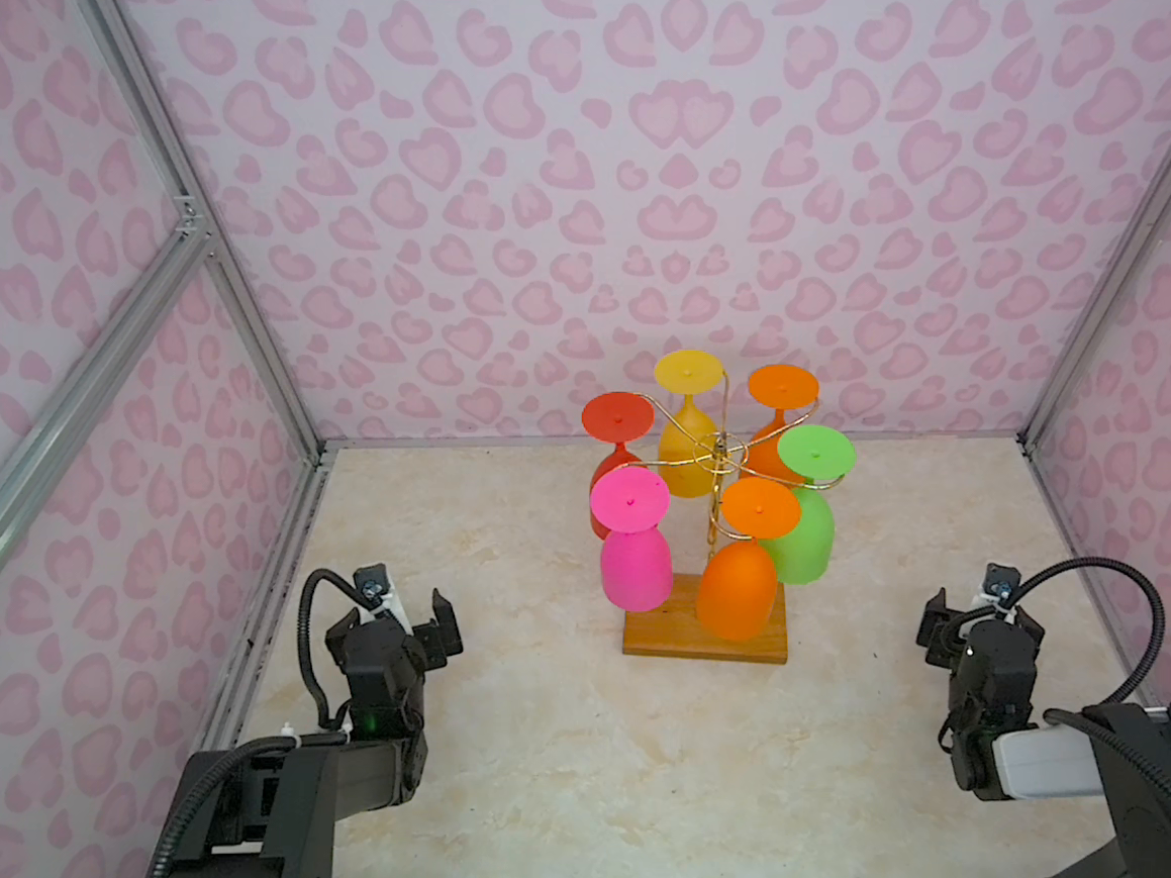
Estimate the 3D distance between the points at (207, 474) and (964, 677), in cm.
94.9
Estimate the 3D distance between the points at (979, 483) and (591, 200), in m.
0.73
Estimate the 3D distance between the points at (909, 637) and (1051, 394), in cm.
48.5
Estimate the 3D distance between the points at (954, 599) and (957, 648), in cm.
22.1
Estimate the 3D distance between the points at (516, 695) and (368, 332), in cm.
56.9
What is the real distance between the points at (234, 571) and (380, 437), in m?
0.32
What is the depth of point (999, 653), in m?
0.72
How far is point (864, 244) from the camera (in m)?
1.01
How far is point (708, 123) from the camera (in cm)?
89.4
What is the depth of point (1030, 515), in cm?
113.7
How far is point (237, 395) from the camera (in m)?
1.07
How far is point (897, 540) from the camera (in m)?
1.11
